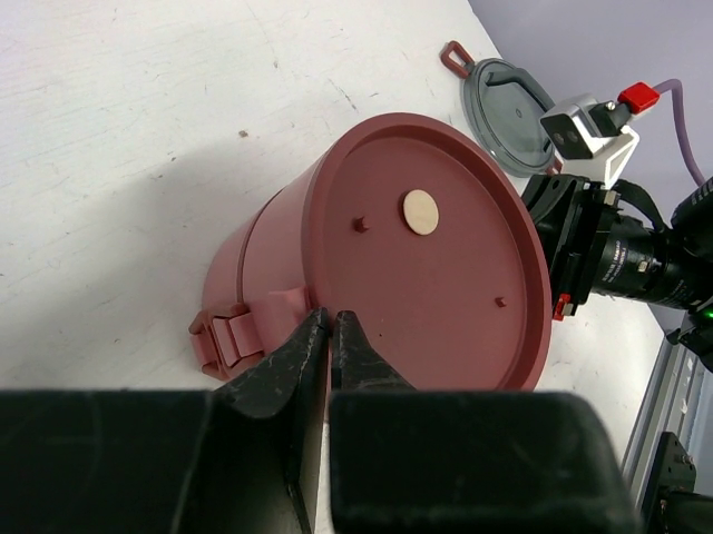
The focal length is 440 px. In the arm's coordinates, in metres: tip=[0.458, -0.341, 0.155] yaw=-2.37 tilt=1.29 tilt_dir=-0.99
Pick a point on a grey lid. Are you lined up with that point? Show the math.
Grey lid: at (504, 111)
Going straight down, the gripper lands at: (268, 343)
Gap right in the image: about 0.282 m
Gap up in the image: about 0.294 m
Image right, in the arm's axes = (cos(yaw), sin(yaw)) = (cos(-2.37), sin(-2.37)) = (-0.717, -0.697)
Image up, in the arm's axes = (-sin(yaw), cos(yaw)) = (0.697, -0.717)
Move = gap right * image right + gap up * image up = 0.282 * (-0.717, -0.697) + 0.294 * (0.697, -0.717) = (0.003, -0.407) m
New position = tip + move = (0.458, -0.341) + (0.003, -0.407) = (0.461, -0.748) m
Length of the move = sqrt(0.003^2 + (-0.407)^2) = 0.407 m
Lined up (within 0.02 m)? 0.407 >= 0.02, so no
